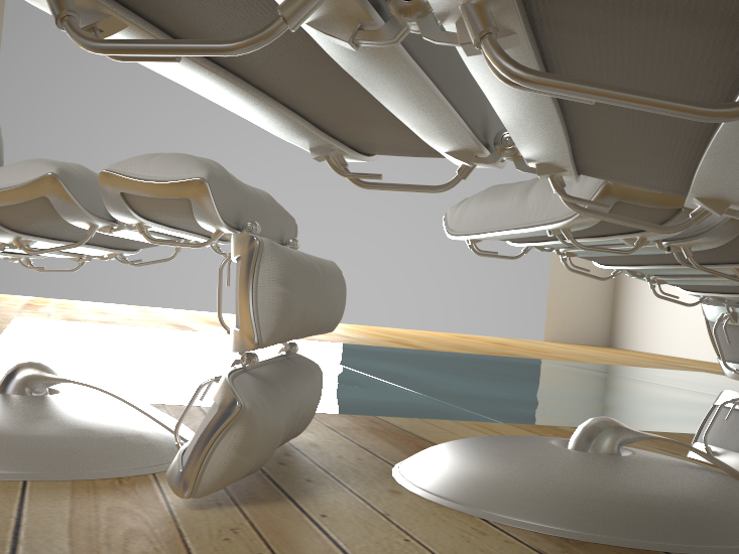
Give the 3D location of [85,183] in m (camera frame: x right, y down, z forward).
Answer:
(-0.33, -0.11, 1.04)

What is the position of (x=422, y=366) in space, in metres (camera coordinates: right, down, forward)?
(0.20, 0.34, 3.39)

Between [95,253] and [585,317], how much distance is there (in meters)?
6.93

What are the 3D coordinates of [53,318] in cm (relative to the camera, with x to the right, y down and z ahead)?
(-145, 19, 403)

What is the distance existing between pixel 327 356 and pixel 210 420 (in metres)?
2.47

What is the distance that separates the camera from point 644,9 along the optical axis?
27cm

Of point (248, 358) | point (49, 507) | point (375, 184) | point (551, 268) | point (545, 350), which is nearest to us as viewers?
point (375, 184)

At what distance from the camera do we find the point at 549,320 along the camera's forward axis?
7.74 m

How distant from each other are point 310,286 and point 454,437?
725mm

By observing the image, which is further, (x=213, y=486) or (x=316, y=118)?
(x=213, y=486)

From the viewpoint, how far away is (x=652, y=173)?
55cm

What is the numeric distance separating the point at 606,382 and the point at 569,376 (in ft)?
0.57

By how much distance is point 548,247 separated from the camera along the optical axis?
4.50 ft

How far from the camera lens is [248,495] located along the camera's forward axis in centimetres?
104

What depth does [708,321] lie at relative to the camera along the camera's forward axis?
1.61 m

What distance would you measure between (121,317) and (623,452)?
3.81 meters

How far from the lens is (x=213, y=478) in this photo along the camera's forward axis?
946 millimetres

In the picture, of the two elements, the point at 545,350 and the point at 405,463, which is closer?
the point at 405,463

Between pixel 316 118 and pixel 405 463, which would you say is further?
pixel 405 463

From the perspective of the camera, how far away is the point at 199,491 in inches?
37.1

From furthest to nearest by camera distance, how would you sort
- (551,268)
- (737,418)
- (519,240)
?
(551,268) → (737,418) → (519,240)

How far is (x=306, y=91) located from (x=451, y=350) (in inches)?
171

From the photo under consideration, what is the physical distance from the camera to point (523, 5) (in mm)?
286
